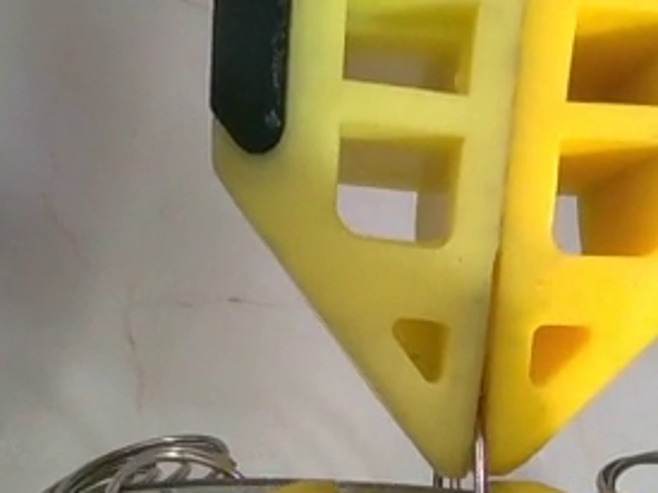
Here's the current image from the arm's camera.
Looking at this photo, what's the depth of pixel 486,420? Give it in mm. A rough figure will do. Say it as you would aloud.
Eighty-four millimetres.
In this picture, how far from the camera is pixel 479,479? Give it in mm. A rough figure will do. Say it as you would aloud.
Eighty-six millimetres.
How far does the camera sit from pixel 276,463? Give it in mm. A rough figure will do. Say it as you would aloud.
Two hundred seventy-nine millimetres.
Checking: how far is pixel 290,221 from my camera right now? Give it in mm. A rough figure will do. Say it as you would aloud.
Seventy-nine millimetres.
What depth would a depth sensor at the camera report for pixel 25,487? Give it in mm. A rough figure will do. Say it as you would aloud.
Two hundred eighty-five millimetres.
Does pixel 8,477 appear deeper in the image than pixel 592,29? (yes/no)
Yes.
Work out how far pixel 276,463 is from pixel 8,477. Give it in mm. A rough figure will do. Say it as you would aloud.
Seventy-nine millimetres.
